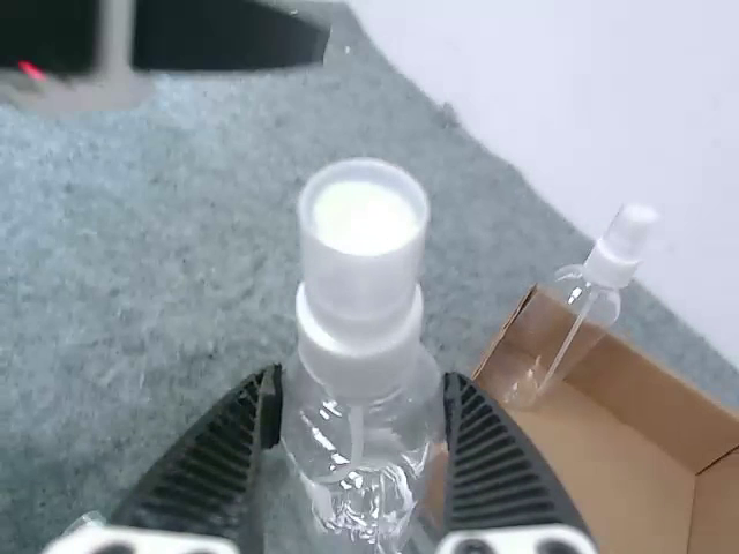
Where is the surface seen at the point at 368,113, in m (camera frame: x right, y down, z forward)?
(-0.013, -0.194, 0.612)

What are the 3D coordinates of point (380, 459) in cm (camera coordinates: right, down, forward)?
(0.0, 4.4, 12.7)

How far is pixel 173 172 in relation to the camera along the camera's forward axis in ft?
1.41

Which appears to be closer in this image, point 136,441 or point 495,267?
point 136,441

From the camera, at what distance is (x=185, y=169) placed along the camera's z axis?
0.44 metres

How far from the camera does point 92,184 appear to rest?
392 mm

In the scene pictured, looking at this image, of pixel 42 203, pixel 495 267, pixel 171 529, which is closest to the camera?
pixel 171 529

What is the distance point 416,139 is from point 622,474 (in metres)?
0.41

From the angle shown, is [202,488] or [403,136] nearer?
[202,488]

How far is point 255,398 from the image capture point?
11.5cm

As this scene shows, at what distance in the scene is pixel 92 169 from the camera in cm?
40.2

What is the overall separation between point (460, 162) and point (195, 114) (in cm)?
29.2

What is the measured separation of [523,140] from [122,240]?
46.0 centimetres

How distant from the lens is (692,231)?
529 millimetres

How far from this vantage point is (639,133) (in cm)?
53.1

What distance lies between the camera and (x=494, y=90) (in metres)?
0.63

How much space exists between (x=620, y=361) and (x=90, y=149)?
442 mm

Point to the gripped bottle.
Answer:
(361, 391)

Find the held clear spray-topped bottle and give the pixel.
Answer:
(352, 451)
